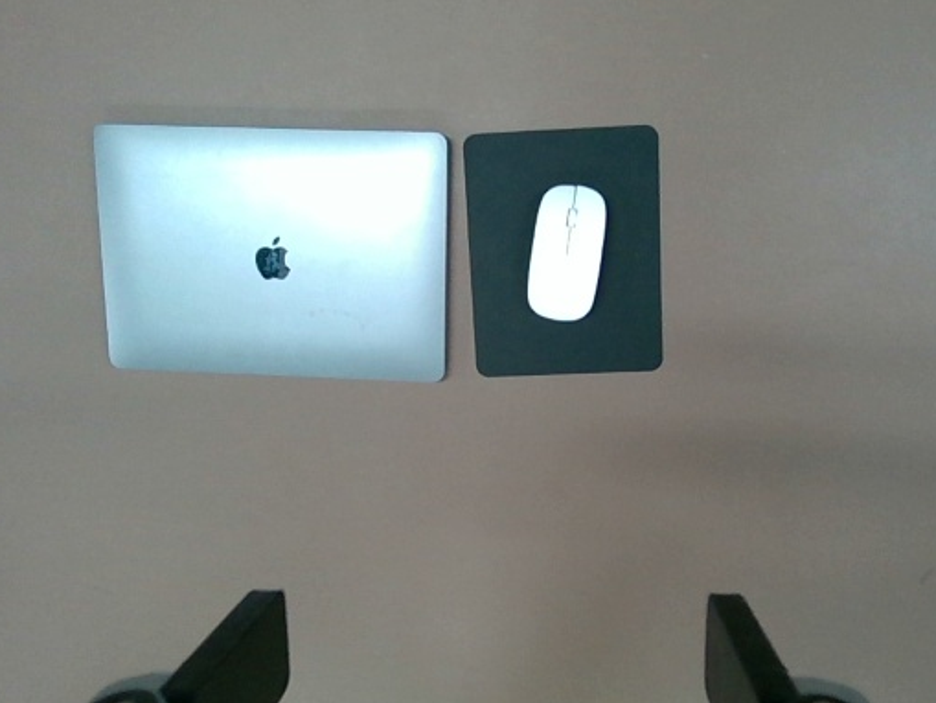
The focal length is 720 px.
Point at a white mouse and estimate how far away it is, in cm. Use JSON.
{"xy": [569, 223], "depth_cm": 59.6}
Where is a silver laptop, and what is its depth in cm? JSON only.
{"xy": [267, 251], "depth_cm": 61.4}
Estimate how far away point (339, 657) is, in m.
0.686
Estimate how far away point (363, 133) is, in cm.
59.6
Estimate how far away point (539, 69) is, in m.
0.589
